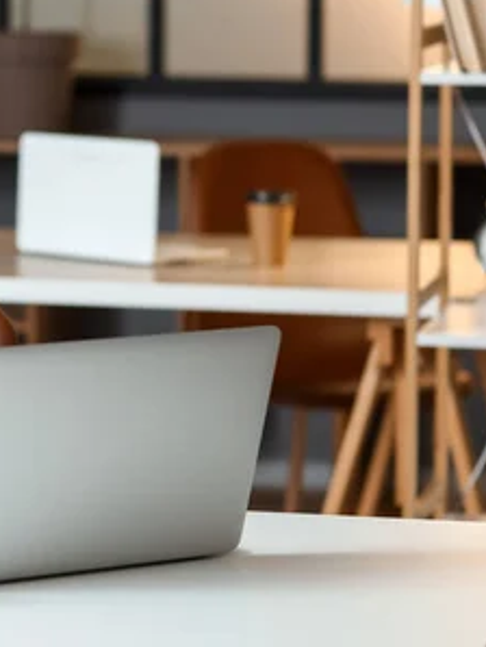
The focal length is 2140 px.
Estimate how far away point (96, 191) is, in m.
3.96
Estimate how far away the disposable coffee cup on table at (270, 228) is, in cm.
393.9
